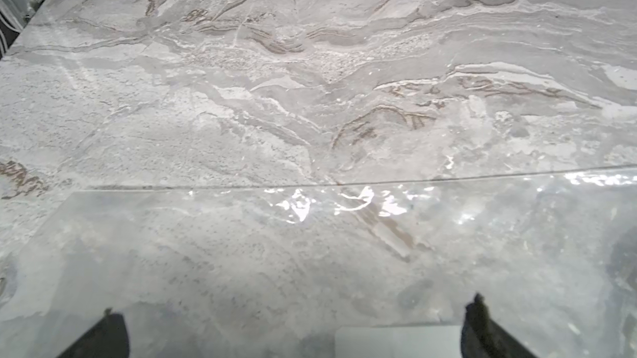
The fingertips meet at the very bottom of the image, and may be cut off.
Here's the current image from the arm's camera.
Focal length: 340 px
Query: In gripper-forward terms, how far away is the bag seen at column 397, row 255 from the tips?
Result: approximately 0.058m
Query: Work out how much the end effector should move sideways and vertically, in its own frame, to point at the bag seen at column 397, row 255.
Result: right 0.049m, down 0.030m
